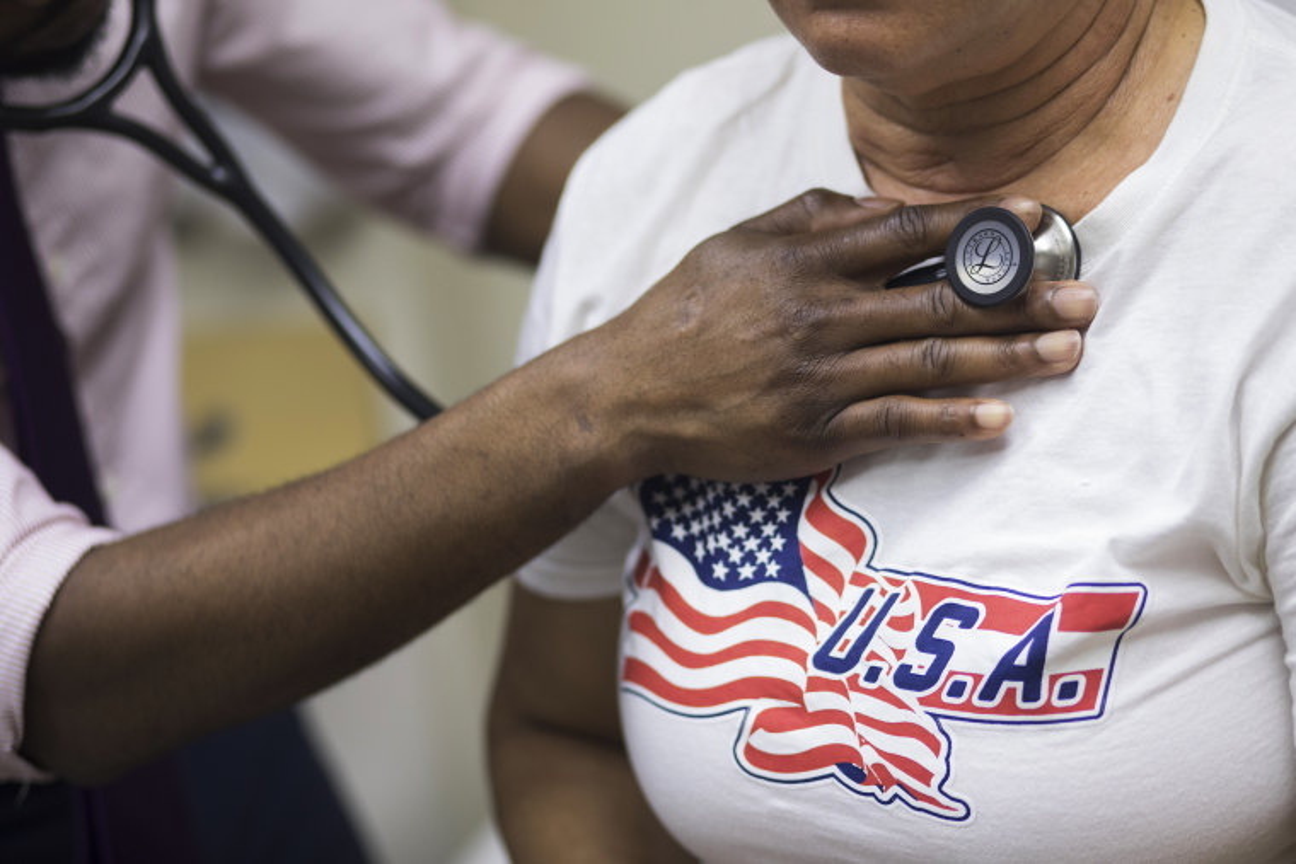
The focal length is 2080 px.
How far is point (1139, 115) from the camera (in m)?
0.763
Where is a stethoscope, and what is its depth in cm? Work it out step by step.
Position in the image: (1000, 256)
Edges: (887, 282), (1078, 241)
Apparent size = sqrt((1078 - 887)^2 + (282 - 241)^2) = 195 px
Physical size ≈ 7.0 cm
Distance from the camera = focal length * physical size / apparent size = 2080 * 7.0 / 195 = 74.7 cm
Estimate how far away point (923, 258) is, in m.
0.779
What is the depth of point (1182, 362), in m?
0.730
